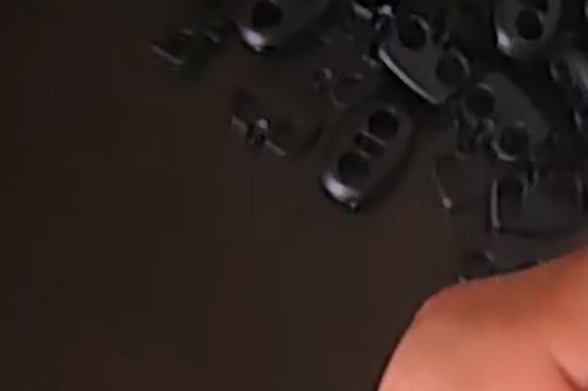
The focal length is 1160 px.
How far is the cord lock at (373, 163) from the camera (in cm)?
22.1
